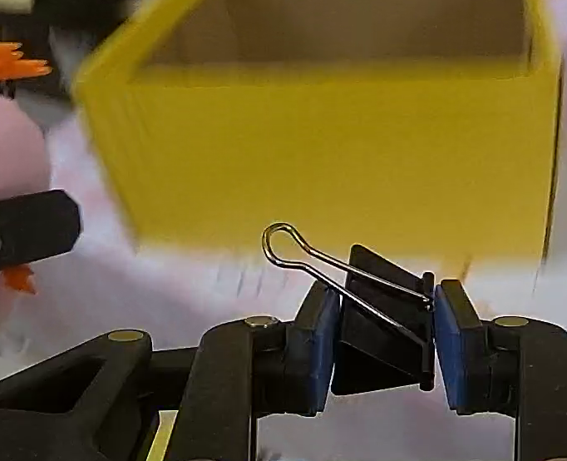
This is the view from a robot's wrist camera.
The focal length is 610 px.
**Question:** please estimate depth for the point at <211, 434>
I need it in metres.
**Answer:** 0.070 metres

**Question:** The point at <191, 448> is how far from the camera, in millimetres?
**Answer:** 68 millimetres

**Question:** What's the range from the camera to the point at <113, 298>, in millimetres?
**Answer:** 396 millimetres

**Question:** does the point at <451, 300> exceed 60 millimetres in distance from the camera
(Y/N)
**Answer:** Y

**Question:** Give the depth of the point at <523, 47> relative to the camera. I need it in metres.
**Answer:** 0.434 metres

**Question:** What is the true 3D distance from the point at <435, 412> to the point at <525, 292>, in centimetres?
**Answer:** 8.0 centimetres

